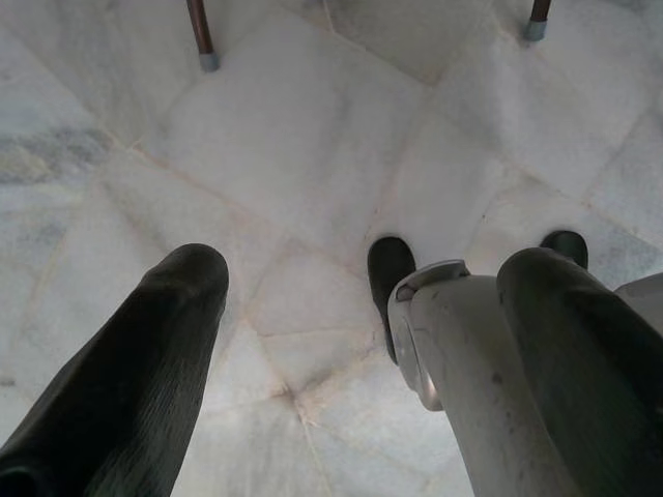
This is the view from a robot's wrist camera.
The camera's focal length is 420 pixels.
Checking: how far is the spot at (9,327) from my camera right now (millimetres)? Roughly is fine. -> 630 mm
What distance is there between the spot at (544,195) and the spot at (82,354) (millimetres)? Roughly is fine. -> 626 mm
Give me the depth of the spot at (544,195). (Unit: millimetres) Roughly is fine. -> 585 mm
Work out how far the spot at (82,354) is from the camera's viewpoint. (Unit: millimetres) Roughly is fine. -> 63 mm
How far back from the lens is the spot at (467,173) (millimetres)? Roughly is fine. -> 587 mm
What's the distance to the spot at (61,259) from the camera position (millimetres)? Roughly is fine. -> 620 mm
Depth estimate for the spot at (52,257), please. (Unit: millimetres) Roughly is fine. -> 621 mm
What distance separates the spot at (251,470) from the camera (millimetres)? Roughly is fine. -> 627 mm
